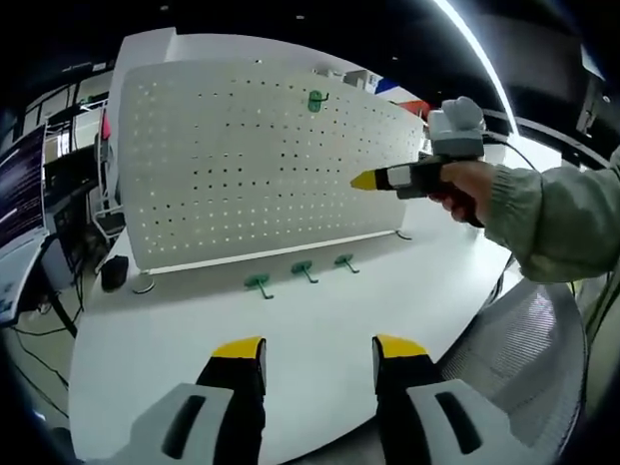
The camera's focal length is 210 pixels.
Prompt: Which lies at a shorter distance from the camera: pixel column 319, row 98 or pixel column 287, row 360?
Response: Looks like pixel column 287, row 360.

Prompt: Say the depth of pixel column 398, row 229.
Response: 646 millimetres from the camera.

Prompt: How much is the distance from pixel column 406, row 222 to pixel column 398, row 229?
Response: 137 millimetres or so.

